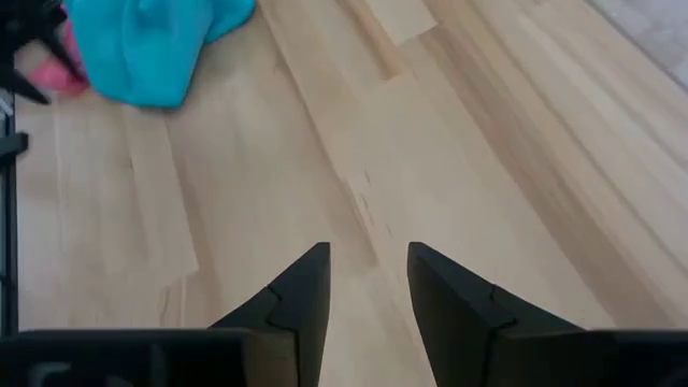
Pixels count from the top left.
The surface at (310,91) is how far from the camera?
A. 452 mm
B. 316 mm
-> B
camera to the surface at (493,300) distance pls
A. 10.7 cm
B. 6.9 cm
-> B
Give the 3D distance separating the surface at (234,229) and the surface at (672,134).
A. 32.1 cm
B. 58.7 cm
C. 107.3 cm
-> A
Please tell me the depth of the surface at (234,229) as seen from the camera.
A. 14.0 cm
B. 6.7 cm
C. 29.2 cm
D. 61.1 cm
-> C
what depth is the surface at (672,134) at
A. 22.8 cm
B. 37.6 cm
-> A
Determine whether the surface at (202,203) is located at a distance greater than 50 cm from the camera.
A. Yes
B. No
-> B
